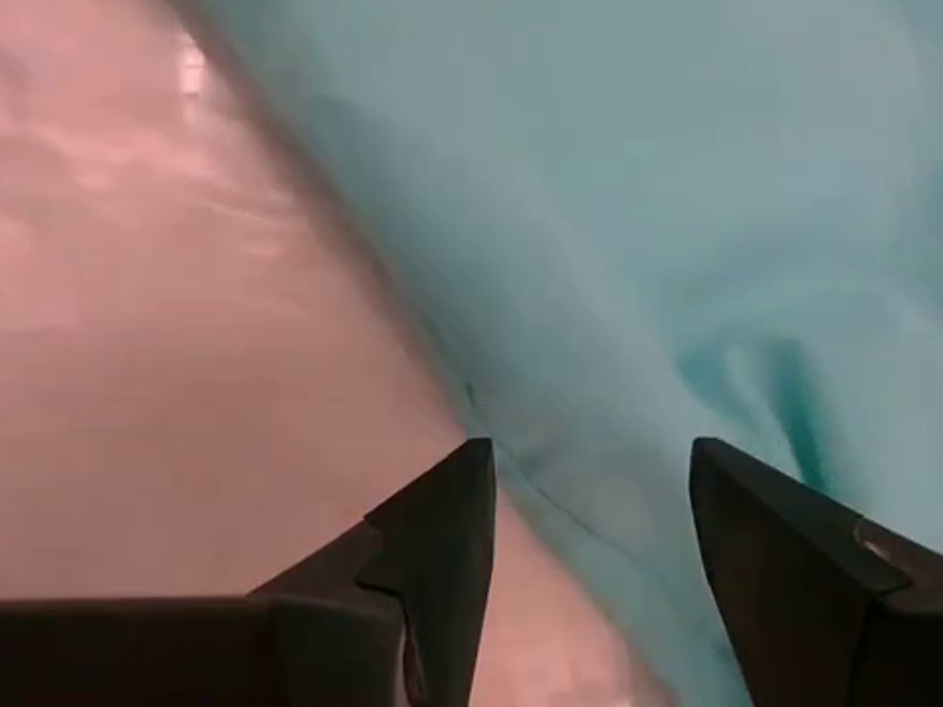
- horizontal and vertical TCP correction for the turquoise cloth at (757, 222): Right: 4.6 centimetres, then up: 3.3 centimetres
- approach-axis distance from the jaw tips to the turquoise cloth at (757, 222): 6.5 centimetres
